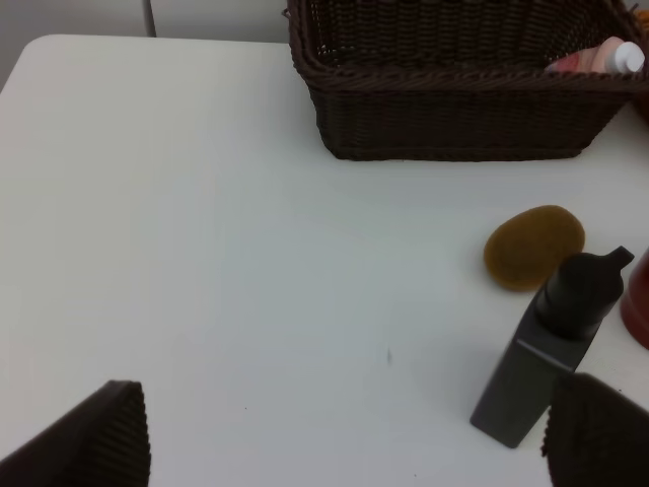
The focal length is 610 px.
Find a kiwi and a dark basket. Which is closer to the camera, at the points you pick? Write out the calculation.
Kiwi: at (534, 247), depth ≈ 48.0 cm
Dark basket: at (456, 101), depth ≈ 53.6 cm
Depths: 48.0 < 53.6
Closer to the camera: kiwi
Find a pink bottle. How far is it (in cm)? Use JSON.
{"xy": [598, 56], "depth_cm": 56.4}
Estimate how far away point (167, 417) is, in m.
0.426
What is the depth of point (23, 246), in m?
0.522
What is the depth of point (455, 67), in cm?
71.9
